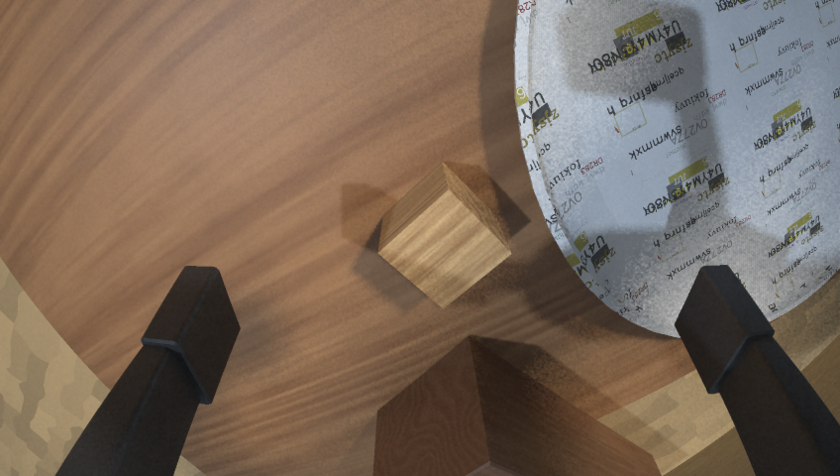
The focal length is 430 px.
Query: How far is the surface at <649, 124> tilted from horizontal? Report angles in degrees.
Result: about 0 degrees
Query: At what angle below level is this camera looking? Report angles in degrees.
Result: about 64 degrees
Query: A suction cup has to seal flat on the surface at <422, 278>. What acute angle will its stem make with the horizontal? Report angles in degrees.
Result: about 90 degrees
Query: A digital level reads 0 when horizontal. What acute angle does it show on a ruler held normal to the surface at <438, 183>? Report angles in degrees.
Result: about 0 degrees
